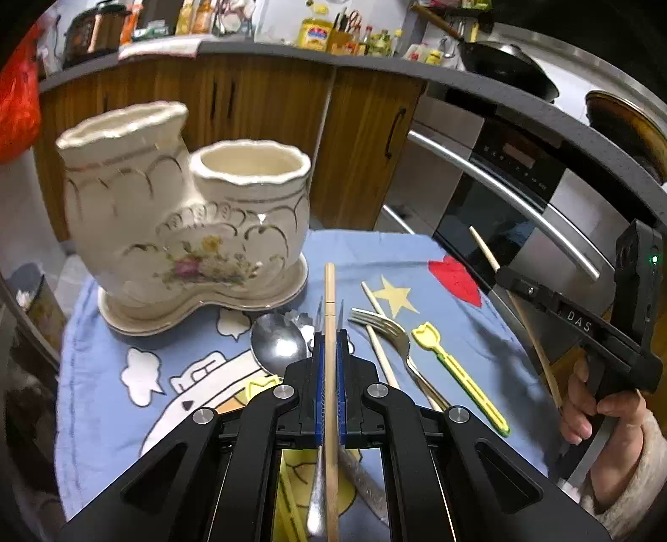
Looking at the spot at pixel 517,294 and the spot at pixel 279,206, what sits nearer the lens is the spot at pixel 279,206.
Between the cream ceramic double-cup utensil holder located at 183,217 and the wooden chopstick located at 330,302, the distance is 9.4 centimeters.
The wooden chopstick located at 330,302 appears at a camera distance of 12.9 centimeters.
The yellow-green plastic fork located at 459,370 sits 20.0 centimeters from the camera.
The camera sees the cream ceramic double-cup utensil holder located at 183,217 at a depth of 12.7 centimeters.
The range from the camera to the metal spoon located at 277,344 is 18.0 centimeters.
The spot at pixel 539,402 and the spot at pixel 326,360 differ in depth, and the closer of them is the spot at pixel 326,360.
The estimated distance from the metal spoon located at 277,344 to the yellow-green plastic fork located at 459,370 is 15.7 centimeters.
